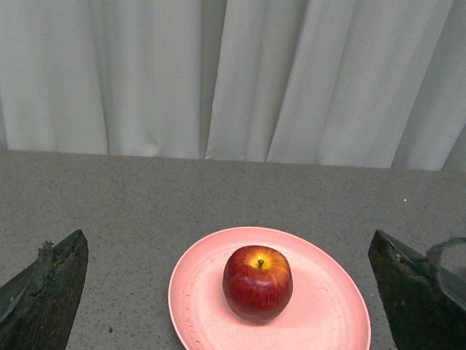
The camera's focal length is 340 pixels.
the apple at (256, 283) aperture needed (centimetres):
7.3
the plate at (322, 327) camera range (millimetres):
383
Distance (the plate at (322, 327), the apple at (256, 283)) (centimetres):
10.8
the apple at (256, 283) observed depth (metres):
0.348
